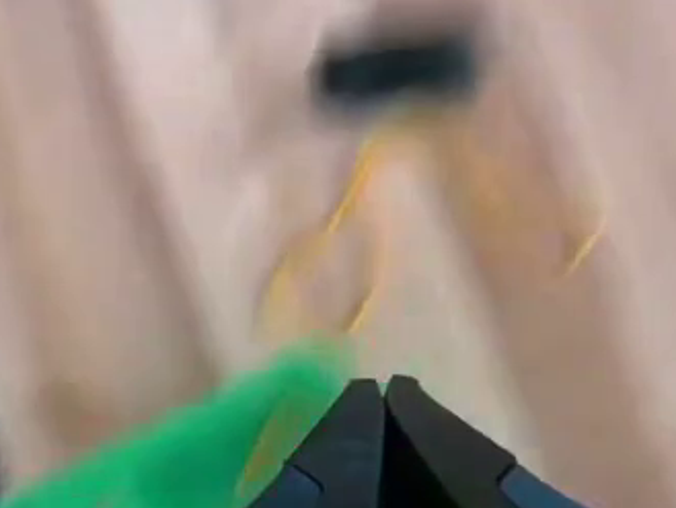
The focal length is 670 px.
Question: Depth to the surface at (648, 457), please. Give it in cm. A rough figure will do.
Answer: Around 22 cm.

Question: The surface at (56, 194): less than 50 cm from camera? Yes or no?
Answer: Yes.

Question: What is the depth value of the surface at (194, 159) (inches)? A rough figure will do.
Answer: Around 9 in.

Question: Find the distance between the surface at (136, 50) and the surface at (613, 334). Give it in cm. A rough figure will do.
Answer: Around 19 cm.

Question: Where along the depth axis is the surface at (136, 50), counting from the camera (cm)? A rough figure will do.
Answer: Around 24 cm.

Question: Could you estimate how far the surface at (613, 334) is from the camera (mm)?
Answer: Around 218 mm.

